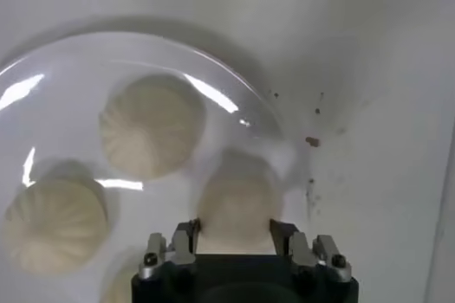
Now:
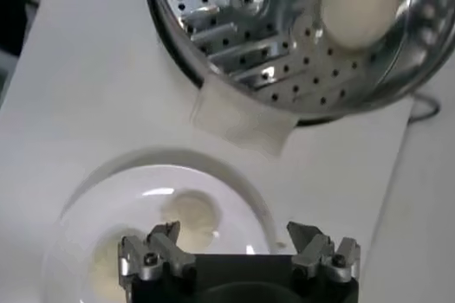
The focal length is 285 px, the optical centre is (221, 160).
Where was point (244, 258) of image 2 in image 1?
on the gripper
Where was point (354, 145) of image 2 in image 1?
out of view
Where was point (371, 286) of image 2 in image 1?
[432, 194]
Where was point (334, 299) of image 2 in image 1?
on the gripper
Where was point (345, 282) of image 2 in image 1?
on the gripper
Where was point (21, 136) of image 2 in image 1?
out of view
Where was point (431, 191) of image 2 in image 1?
out of view
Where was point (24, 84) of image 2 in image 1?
out of view
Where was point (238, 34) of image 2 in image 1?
out of view
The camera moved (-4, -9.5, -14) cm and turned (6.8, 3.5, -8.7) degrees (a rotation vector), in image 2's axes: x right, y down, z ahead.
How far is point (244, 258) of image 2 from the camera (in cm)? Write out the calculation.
In image 1: it moves with the camera, so can't triangulate
Depth ≈ 15.9 cm
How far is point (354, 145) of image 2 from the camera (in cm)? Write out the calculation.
In image 1: out of view, so can't triangulate
Depth ≈ 44.9 cm
